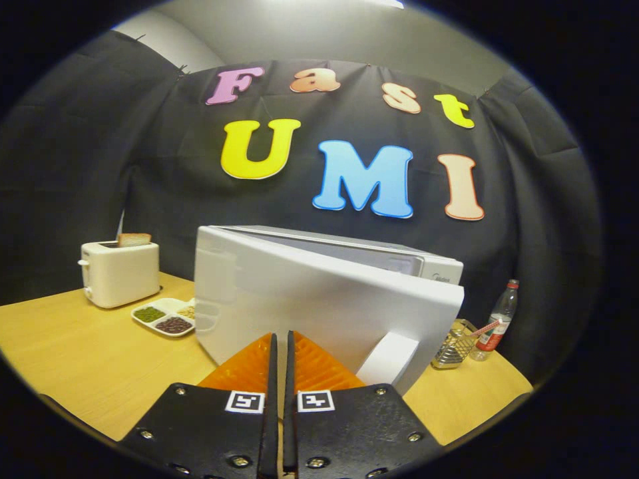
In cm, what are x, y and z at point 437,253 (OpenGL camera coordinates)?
(38.7, -4.8, -63.6)

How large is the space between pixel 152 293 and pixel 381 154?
90.5cm

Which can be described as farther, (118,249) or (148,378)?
(118,249)

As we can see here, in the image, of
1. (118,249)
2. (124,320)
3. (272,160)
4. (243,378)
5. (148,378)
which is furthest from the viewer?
(272,160)

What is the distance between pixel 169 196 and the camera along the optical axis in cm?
70.6

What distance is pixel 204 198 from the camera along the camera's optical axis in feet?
2.34

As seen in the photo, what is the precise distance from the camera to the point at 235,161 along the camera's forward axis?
722 millimetres

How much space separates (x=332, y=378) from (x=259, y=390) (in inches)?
1.43

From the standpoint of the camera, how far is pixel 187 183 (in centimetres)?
71.0

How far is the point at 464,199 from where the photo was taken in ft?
2.12

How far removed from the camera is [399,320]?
119mm

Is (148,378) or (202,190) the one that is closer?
(148,378)

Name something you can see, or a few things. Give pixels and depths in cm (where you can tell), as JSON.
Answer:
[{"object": "smooth white microwave door", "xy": [319, 303]}, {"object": "boxy microwave", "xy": [426, 263], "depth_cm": 25.8}, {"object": "tan wood bench", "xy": [80, 359]}]

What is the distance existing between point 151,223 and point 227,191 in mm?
374

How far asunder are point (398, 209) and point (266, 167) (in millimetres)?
481

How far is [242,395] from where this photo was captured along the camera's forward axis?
0.198 feet

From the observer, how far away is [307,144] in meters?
0.73

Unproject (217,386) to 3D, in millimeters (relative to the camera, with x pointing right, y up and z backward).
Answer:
(-43, -77, -69)
